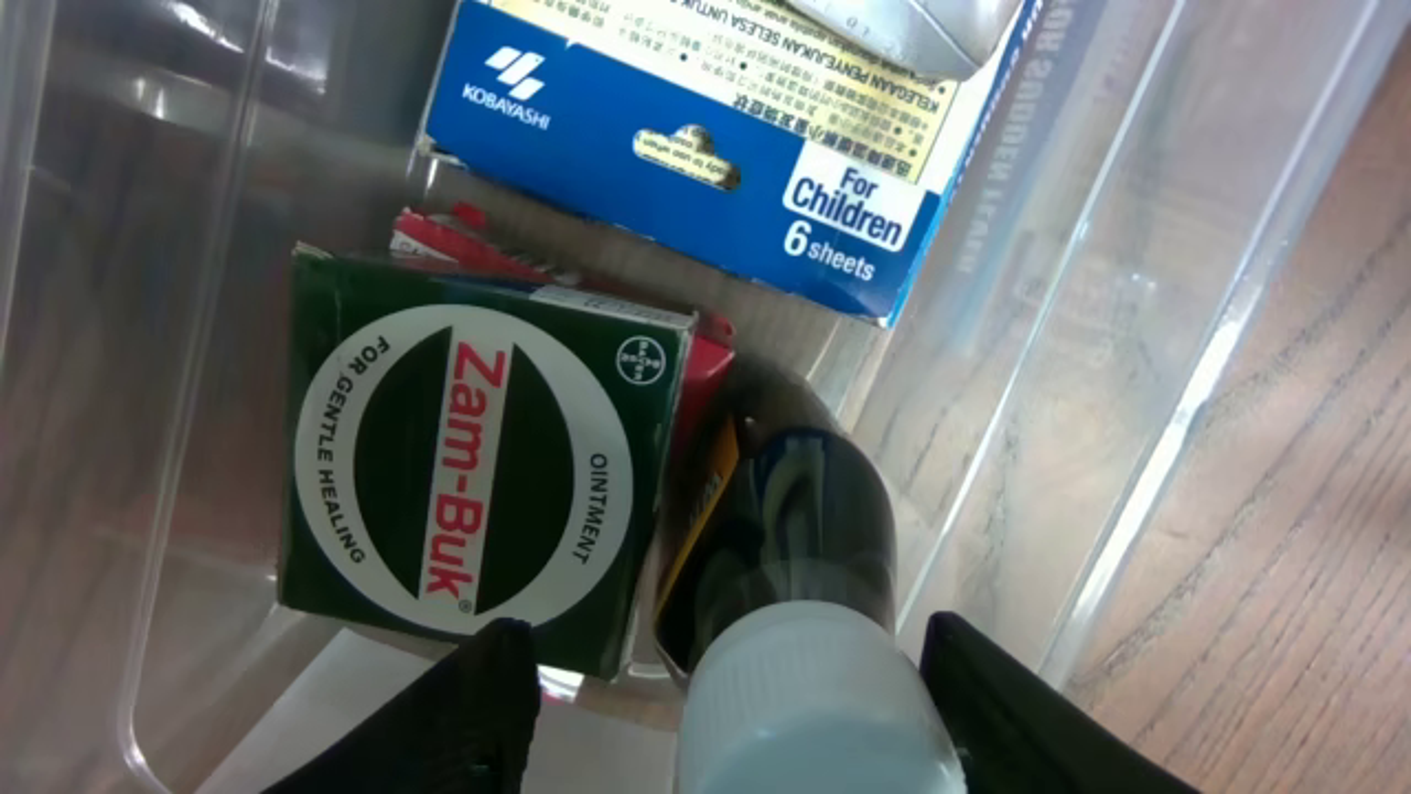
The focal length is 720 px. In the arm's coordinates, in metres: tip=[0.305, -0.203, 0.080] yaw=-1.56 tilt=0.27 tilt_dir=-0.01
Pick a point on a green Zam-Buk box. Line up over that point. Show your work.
Green Zam-Buk box: at (481, 406)
Where the gripper would land: (702, 652)
Error right in the image ≈ -0.035 m
Error up in the image ≈ 0.028 m
Image right, in the arm's axes = (cos(yaw), sin(yaw)) = (cos(-1.56), sin(-1.56)) = (0.011, -1.000)
Image up, in the arm's axes = (-sin(yaw), cos(yaw)) = (1.000, 0.011)
Move = error right × image right + error up × image up = -0.035 × (0.011, -1.000) + 0.028 × (1.000, 0.011) = (0.028, 0.035) m
Goal = tip + move = (0.305, -0.203) + (0.028, 0.035) = (0.333, -0.168) m
Length of the move = √(0.028² + 0.035²) = 0.045 m
Lined up to begin with (within 0.02 m)? 0.045 ≥ 0.02, so no
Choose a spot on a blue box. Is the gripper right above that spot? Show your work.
Blue box: at (649, 135)
Where the gripper would land: (702, 652)
Error right in the image ≈ -0.011 m
Error up in the image ≈ 0.075 m
Image right, in the arm's axes = (cos(yaw), sin(yaw)) = (cos(-1.56), sin(-1.56)) = (0.011, -1.000)
Image up, in the arm's axes = (-sin(yaw), cos(yaw)) = (1.000, 0.011)
Move = error right × image right + error up × image up = -0.011 × (0.011, -1.000) + 0.075 × (1.000, 0.011) = (0.075, 0.012) m
Goal = tip + move = (0.305, -0.203) + (0.075, 0.012) = (0.380, -0.191) m
Length of the move = √(0.075² + 0.012²) = 0.076 m
Lined up (within 0.02 m)? 0.076 ≥ 0.02, so no
